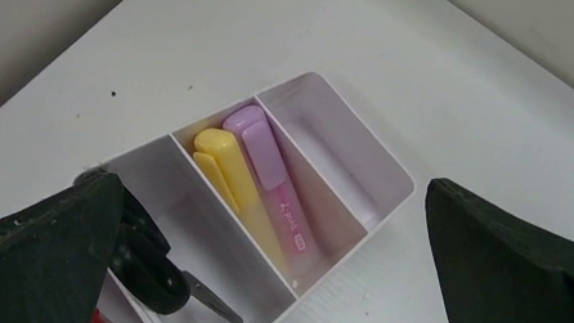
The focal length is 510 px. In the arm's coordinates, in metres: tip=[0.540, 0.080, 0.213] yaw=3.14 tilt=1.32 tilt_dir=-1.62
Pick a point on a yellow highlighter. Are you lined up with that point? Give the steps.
Yellow highlighter: pixel (219, 158)
Spot straight below the gripper: (246, 243)
Gap right in the image ≈ -0.014 m
Gap up in the image ≈ 0.040 m
Image right, in the arm's axes = (cos(yaw), sin(yaw)) = (cos(3.14), sin(3.14)) = (-1.000, 0.002)
Image up, in the arm's axes = (-sin(yaw), cos(yaw)) = (-0.002, -1.000)
Move = gap right × image right + gap up × image up = -0.014 × (-1.000, 0.002) + 0.040 × (-0.002, -1.000) = (0.014, -0.040) m
Goal = tip + move = (0.540, 0.080) + (0.014, -0.040) = (0.554, 0.040) m
Distance to move = √(0.014² + (-0.040)²) = 0.042 m
Lined up (within 0.02 m)? 0.042 ≥ 0.02, so no
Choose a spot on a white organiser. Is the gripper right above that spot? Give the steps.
White organiser: pixel (350, 182)
Spot straight below the gripper: (246, 243)
Gap right in the image ≈ 0.077 m
Gap up in the image ≈ 0.064 m
Image right, in the arm's axes = (cos(yaw), sin(yaw)) = (cos(3.14), sin(3.14)) = (-1.000, 0.002)
Image up, in the arm's axes = (-sin(yaw), cos(yaw)) = (-0.002, -1.000)
Move = gap right × image right + gap up × image up = 0.077 × (-1.000, 0.002) + 0.064 × (-0.002, -1.000) = (-0.077, -0.064) m
Goal = tip + move = (0.540, 0.080) + (-0.077, -0.064) = (0.463, 0.016) m
Distance to move = √((-0.077)² + (-0.064)²) = 0.100 m
Lined up (within 0.02 m)? 0.100 ≥ 0.02, so no
